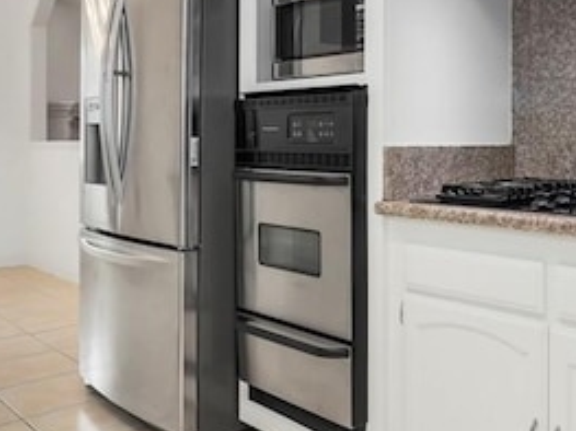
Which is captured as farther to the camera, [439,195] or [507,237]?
[439,195]

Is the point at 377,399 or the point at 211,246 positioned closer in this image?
the point at 377,399

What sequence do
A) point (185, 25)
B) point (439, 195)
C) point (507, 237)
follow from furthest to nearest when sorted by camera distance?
1. point (185, 25)
2. point (439, 195)
3. point (507, 237)

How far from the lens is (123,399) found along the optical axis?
2978 mm

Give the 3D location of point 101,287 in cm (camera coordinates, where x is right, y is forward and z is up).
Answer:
(-73, 311, -28)

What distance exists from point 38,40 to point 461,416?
5379 mm

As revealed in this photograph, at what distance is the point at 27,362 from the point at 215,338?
164 cm

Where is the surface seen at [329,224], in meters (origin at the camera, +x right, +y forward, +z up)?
(0.14, 2.24, -0.02)

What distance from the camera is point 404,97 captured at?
2124mm

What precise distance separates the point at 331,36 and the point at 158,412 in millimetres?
1474

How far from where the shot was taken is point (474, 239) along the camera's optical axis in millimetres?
1833

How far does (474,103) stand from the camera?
232 centimetres

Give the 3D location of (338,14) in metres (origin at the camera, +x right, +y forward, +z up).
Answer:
(0.16, 2.27, 0.65)

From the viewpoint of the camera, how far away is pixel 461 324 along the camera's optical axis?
190 cm

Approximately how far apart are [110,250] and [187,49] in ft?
2.97

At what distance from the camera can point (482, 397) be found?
186 cm

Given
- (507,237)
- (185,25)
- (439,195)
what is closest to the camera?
(507,237)

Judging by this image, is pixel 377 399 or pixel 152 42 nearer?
pixel 377 399

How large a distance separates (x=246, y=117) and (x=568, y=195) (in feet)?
4.02

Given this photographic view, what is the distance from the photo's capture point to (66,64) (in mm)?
6339

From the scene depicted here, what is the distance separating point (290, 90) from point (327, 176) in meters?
0.41

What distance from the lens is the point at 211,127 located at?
2.59 meters

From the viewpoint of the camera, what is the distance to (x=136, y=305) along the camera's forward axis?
286 cm
